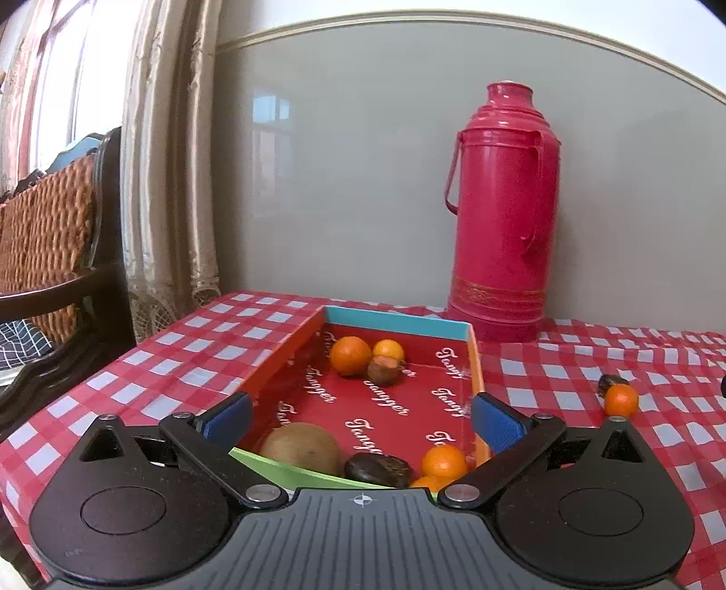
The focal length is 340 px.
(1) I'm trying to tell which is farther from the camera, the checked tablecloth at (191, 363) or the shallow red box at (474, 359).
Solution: The checked tablecloth
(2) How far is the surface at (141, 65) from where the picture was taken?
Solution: About 0.421 m
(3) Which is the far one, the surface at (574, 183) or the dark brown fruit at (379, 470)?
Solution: The surface at (574, 183)
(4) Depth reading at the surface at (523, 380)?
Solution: About 0.350 m
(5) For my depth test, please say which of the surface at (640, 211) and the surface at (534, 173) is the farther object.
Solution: The surface at (640, 211)
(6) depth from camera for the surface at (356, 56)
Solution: About 0.485 m
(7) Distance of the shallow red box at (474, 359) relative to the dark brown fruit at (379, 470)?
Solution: About 0.143 m
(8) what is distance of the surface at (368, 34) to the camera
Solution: About 0.465 m
